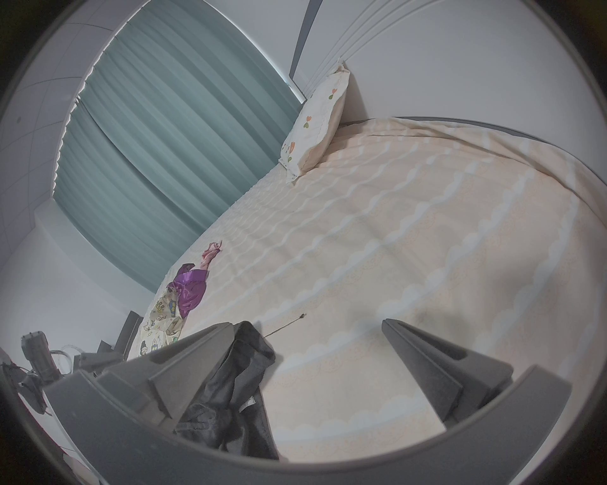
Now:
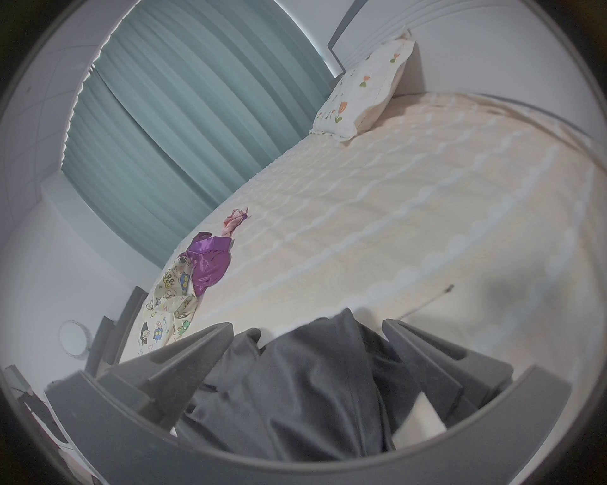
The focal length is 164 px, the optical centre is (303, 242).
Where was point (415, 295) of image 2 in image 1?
[285, 318]
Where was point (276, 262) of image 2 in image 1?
[229, 292]
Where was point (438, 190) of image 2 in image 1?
[327, 238]
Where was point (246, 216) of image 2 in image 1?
[219, 250]
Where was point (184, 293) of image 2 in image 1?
[172, 315]
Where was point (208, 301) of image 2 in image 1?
[189, 321]
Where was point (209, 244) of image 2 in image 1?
[189, 276]
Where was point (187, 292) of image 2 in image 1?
[175, 315]
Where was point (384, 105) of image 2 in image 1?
[326, 142]
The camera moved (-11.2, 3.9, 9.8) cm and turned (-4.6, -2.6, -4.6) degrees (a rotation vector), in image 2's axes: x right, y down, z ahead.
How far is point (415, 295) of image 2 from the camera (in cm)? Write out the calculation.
Match in image 1: (285, 318)
Lens distortion: too large to triangulate
Estimated depth: about 11.5 cm
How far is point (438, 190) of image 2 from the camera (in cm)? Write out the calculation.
Match in image 1: (327, 238)
Lens distortion: too large to triangulate
Estimated depth: about 15.7 cm
